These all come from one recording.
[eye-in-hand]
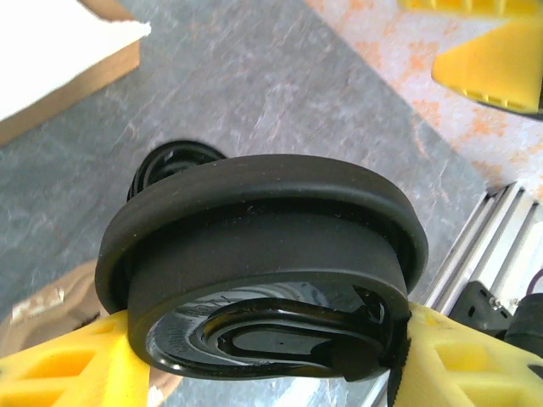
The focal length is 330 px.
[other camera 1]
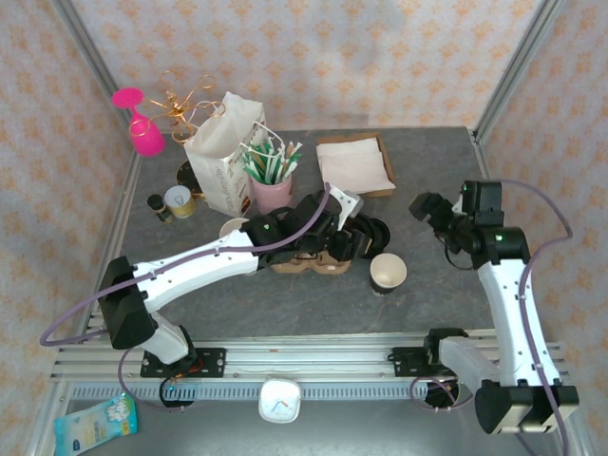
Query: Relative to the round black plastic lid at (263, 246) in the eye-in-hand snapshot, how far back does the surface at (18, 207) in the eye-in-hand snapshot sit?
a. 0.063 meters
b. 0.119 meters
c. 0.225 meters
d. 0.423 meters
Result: c
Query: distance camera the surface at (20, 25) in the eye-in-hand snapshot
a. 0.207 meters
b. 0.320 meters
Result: b
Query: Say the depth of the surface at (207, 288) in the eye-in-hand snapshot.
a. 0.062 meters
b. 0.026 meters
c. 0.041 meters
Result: a
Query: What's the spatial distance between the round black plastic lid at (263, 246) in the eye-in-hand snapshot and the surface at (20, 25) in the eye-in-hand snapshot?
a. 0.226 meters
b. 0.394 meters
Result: b
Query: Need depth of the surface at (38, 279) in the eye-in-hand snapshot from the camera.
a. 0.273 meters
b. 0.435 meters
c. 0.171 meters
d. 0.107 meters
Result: a
